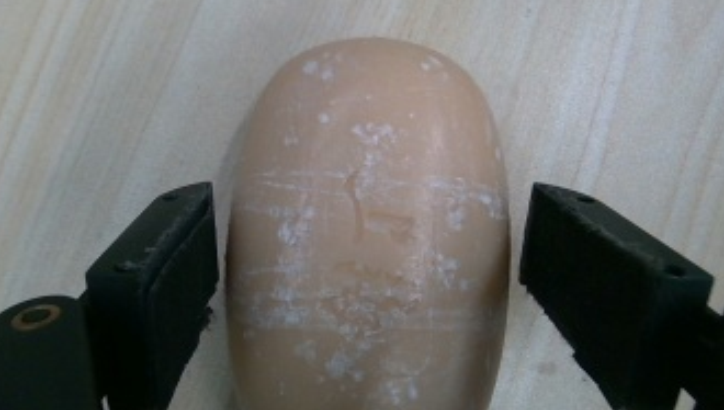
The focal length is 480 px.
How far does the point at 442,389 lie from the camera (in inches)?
3.66

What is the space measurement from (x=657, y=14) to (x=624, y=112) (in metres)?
0.028

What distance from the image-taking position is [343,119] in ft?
0.311

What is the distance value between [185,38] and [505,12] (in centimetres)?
8.3

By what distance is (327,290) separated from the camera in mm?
91

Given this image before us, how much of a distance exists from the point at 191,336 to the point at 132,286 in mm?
20

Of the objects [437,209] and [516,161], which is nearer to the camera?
[437,209]

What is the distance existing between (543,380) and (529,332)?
0.039ft

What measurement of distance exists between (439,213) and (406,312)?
0.065 ft

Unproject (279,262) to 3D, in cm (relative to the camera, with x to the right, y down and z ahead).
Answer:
(-1.5, 1.0, 8.5)

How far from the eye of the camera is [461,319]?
94mm

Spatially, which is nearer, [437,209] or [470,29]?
[437,209]

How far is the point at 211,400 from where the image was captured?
11.5cm

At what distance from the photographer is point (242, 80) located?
4.69 inches

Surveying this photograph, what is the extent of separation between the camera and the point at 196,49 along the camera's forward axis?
4.67 inches

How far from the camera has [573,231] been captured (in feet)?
0.273

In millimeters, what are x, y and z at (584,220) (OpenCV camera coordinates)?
(37, 2, 81)

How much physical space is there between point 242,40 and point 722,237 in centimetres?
13.1

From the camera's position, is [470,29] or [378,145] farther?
[470,29]

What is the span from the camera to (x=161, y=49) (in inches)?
4.65

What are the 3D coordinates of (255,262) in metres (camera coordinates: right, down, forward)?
(-0.018, 0.010, 0.080)
